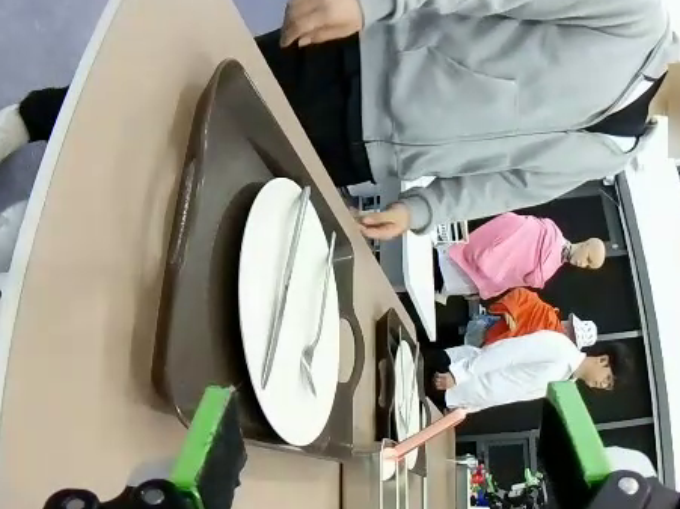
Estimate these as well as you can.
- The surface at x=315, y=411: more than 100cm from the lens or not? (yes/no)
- no
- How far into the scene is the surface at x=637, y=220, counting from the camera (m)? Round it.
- Depth: 4.36m.
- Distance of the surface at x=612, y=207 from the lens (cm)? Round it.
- Approximately 458cm.
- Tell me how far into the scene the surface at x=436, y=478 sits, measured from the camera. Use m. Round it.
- The depth is 2.25m.
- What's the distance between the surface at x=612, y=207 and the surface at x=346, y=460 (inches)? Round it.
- It comes to 185in.
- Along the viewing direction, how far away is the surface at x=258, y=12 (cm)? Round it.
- About 267cm.
